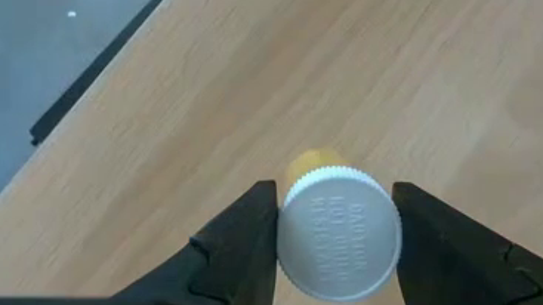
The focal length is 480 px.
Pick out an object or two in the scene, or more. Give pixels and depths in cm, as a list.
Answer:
- white cap [338,233]: 9.5 cm

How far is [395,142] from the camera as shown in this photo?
154mm

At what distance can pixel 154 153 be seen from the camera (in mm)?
160

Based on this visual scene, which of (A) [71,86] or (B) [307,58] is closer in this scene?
(B) [307,58]

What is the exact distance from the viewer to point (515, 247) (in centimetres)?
7.4

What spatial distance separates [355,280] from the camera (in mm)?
94

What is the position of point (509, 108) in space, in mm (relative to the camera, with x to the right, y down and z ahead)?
(78, -14, 151)

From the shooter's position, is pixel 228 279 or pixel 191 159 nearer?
pixel 228 279

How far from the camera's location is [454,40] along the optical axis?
152 millimetres

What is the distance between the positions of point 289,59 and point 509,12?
7.5 centimetres

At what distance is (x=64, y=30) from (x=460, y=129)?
121.2 cm

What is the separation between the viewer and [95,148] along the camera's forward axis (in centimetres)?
16.2

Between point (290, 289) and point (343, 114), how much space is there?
5.8cm

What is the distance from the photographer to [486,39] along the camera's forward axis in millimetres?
151

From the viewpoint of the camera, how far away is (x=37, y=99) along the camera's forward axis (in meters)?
1.178

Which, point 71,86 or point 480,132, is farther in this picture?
point 71,86

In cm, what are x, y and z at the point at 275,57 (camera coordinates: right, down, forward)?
(0.2, -3.2, 15.9)

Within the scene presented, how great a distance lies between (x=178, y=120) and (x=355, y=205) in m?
0.084
